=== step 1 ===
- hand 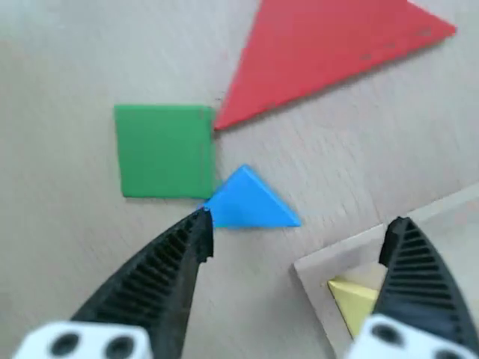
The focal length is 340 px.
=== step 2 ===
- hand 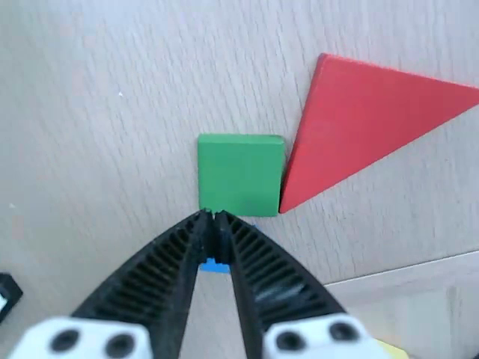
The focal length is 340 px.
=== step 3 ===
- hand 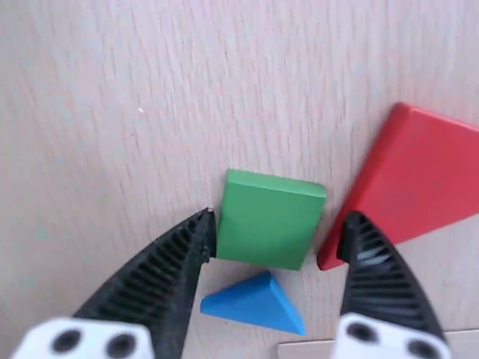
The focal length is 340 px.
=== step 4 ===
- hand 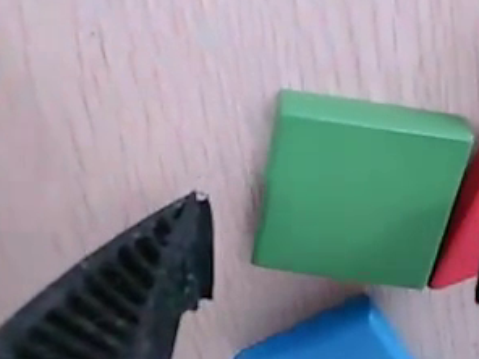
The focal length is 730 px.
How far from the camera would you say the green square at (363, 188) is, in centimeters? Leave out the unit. 13.7
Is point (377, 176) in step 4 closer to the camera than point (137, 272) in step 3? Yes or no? no
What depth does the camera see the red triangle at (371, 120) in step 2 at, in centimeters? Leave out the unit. 13.7
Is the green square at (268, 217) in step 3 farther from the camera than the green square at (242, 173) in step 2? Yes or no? no
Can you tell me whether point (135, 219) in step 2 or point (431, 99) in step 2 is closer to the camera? point (431, 99) in step 2
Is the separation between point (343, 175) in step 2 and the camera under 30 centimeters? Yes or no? yes
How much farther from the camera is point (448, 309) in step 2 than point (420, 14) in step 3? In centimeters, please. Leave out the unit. 8.1
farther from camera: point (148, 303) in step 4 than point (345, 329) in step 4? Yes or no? no
